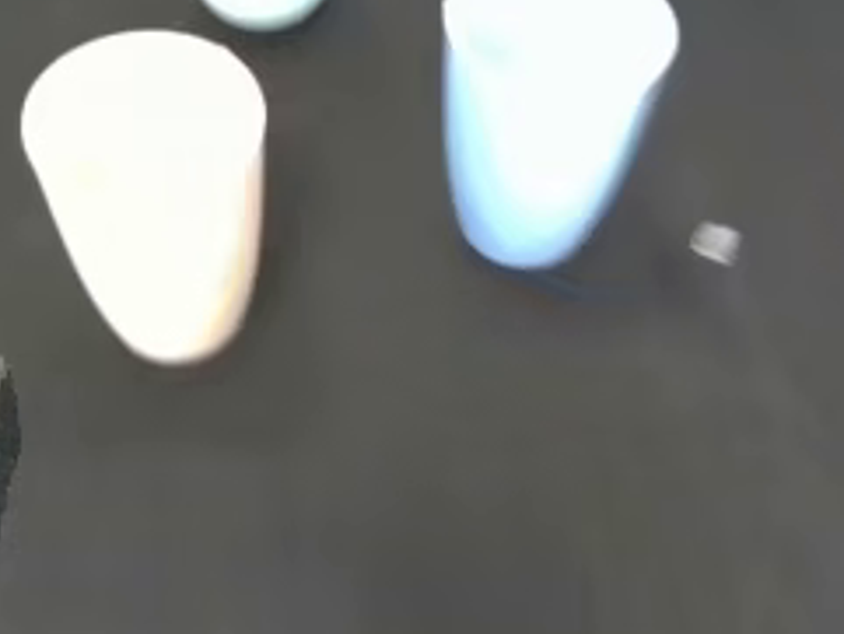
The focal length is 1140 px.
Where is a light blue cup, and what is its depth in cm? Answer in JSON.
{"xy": [555, 19], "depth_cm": 42.1}
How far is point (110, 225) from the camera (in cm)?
36.3
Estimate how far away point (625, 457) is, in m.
0.415
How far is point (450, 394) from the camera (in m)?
0.430
